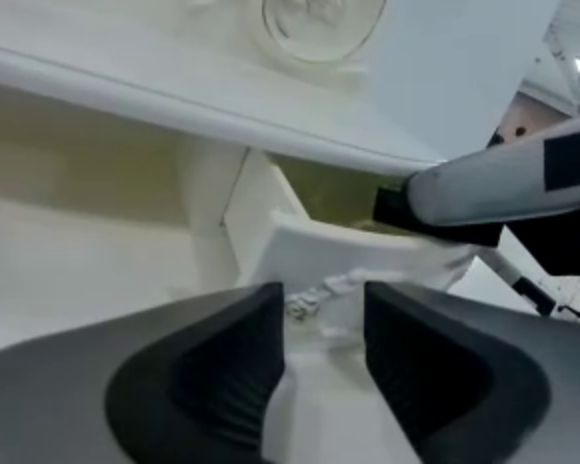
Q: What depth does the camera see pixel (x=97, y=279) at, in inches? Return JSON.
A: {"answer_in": 5.6}
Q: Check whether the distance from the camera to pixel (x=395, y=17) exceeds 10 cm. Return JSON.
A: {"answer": true}
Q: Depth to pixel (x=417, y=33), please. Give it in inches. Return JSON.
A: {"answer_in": 11.7}
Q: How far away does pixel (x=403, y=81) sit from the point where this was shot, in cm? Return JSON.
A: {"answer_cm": 34.1}
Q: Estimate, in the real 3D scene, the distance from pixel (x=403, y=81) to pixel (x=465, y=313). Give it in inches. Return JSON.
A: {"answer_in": 14.1}
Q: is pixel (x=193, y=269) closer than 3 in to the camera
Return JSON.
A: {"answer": false}
